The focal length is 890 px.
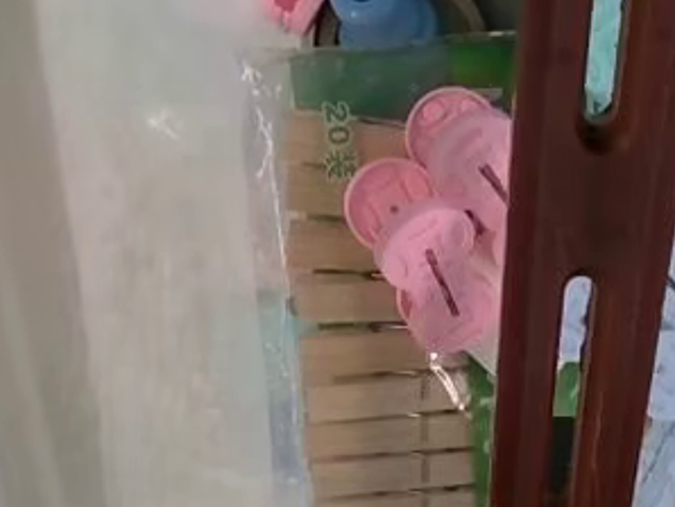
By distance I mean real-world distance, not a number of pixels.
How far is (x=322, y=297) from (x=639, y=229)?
6.00 inches

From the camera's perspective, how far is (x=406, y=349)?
0.818ft

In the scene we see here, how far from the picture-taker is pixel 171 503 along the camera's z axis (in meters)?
0.30

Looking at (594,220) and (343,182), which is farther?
(343,182)

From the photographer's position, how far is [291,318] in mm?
257

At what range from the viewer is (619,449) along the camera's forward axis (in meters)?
0.11

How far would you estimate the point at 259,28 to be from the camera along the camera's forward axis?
240 millimetres

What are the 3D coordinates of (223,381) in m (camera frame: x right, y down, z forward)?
(-0.034, 0.039, 0.276)

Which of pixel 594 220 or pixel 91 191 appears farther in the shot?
pixel 91 191

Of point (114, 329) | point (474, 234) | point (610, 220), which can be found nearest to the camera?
point (610, 220)

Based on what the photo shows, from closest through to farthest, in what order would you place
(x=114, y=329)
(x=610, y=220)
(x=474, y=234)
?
(x=610, y=220)
(x=474, y=234)
(x=114, y=329)

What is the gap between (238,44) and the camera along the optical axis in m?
0.24

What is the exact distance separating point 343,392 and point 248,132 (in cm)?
7.6

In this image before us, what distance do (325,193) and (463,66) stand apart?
4.9 centimetres

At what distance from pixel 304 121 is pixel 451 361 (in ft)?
0.25

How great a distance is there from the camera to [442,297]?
0.757ft

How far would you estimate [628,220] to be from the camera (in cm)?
10.1

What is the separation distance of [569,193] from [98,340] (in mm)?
200

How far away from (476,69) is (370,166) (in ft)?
0.12

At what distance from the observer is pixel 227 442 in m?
0.28

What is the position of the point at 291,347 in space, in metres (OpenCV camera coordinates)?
(-0.013, 0.027, 0.260)

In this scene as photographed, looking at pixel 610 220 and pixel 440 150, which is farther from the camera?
pixel 440 150

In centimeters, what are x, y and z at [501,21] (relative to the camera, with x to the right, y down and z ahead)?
(4.3, -6.0, 23.4)
